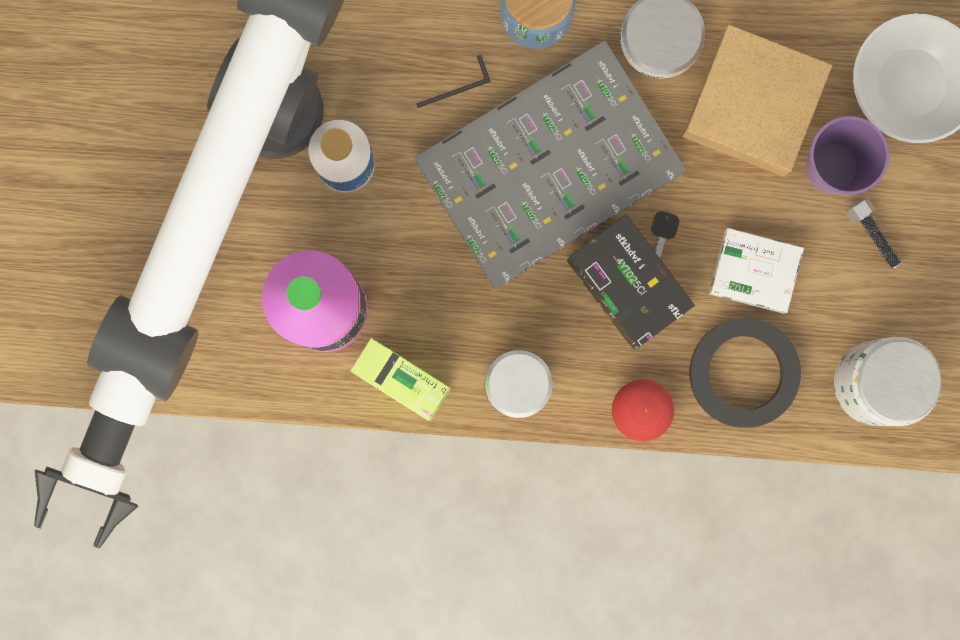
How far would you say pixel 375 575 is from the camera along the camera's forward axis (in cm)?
326.5

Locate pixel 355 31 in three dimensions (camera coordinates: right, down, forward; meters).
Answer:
(-0.129, -0.298, 2.384)

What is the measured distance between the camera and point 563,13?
226.9cm

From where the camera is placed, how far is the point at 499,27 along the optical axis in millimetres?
2385

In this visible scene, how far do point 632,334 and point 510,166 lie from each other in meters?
0.218

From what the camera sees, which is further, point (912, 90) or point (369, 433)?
point (369, 433)

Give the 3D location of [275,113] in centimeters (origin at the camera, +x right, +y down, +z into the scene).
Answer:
(-19.3, -19.5, 218.1)

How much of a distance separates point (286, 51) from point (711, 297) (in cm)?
52.8

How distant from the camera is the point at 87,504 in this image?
3268mm

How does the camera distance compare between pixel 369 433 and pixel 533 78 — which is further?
pixel 369 433

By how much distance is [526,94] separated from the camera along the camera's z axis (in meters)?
2.356

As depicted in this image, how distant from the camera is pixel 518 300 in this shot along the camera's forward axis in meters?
2.373

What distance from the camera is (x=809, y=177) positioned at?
92.90 inches

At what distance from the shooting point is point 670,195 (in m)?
2.378

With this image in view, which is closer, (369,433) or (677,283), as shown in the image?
(677,283)

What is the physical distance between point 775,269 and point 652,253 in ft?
0.460
